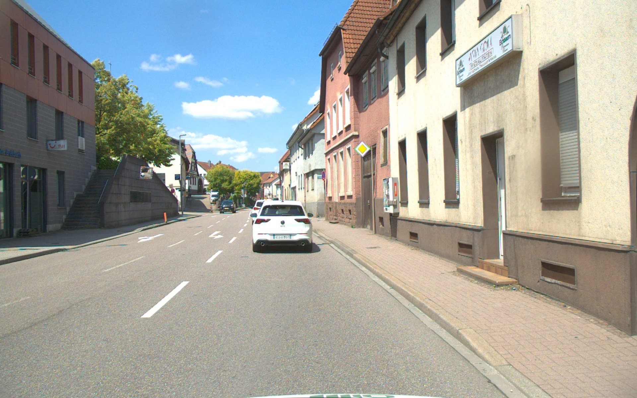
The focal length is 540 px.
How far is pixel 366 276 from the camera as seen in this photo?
10783mm

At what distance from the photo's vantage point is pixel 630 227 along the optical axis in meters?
5.52

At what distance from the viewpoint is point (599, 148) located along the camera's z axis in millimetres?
6041

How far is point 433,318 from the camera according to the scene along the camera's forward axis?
6831 mm

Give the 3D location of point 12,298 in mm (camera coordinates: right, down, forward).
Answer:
(-5083, 1608, 8756)

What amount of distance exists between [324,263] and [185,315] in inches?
237

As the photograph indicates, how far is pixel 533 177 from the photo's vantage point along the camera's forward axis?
7629 mm

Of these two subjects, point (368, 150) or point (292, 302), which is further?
point (368, 150)

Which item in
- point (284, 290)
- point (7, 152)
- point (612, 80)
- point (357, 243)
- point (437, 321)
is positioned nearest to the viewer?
point (612, 80)

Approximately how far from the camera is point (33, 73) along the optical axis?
2486 centimetres

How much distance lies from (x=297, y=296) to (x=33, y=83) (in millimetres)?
21479

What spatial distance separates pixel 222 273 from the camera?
11141 millimetres

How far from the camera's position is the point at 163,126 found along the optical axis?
54.5 meters

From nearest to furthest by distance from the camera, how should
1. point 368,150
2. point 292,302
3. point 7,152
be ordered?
1. point 292,302
2. point 368,150
3. point 7,152

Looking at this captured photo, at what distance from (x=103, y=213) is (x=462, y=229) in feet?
75.7

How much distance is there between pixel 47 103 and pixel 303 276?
21102 millimetres

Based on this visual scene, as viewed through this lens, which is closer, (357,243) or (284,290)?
(284,290)

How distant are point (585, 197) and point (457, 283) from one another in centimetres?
294

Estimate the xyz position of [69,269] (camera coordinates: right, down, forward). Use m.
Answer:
(-6.11, 1.68, 12.86)

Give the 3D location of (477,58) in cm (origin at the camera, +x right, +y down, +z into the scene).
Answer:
(265, -225, 921)

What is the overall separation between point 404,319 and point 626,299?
8.38 feet

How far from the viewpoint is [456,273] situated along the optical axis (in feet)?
31.8

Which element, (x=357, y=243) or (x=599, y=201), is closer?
(x=599, y=201)
